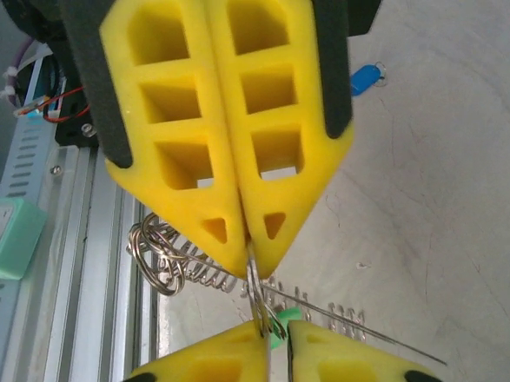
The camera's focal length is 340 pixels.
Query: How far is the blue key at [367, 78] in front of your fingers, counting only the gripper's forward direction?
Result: Approximately 0.316 m.
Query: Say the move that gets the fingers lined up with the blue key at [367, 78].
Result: 0.095 m to the right, 0.038 m up.
